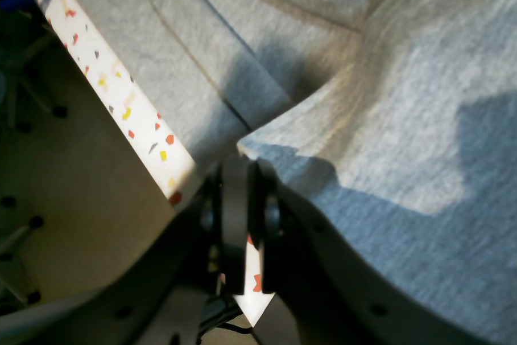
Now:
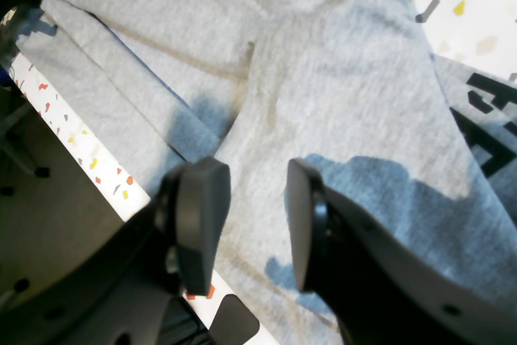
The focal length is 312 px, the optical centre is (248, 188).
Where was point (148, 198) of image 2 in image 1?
[191, 164]
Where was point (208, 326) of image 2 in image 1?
[252, 322]
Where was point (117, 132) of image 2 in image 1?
[160, 79]
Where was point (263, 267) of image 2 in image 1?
hidden
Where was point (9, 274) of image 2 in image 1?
[25, 210]
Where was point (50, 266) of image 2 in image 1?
[64, 207]
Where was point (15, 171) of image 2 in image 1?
[32, 107]
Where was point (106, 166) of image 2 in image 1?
[142, 118]
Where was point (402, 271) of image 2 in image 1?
on the gripper
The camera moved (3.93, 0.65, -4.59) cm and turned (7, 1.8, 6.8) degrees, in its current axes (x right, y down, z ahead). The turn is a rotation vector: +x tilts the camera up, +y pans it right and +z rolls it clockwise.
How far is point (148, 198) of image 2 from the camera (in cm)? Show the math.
Match in image 1: (191, 164)
Lens distortion: small
Corrected for the turn = (191, 164) rotated by (-7, -1.8, -6.8) degrees = (181, 210)
Parallax in x = 181 - 148 = 33 px
Pixels from centre = 181 - 248 = -67 px
Depth = (focal length × move right - pixels from centre × move ahead) / parallax = (312 × 3.93 - (-67) × (-4.59)) / 33 = (1226.16 - 307.53) / 33 = 918.63 / 33 = 27.8 cm
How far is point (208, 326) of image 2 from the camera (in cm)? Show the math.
Match in image 1: (252, 322)
Lens distortion: small
Corrected for the turn = (252, 322) rotated by (-7, -1.8, -6.8) degrees = (261, 369)
Parallax in x = 261 - 208 = 53 px
Pixels from centre = 261 - 248 = 13 px
Depth = (focal length × move right - pixels from centre × move ahead) / parallax = (312 × 3.93 - 13 × (-4.59)) / 53 = (1226.16 - (-59.67)) / 53 = 1285.83 / 53 = 24.3 cm
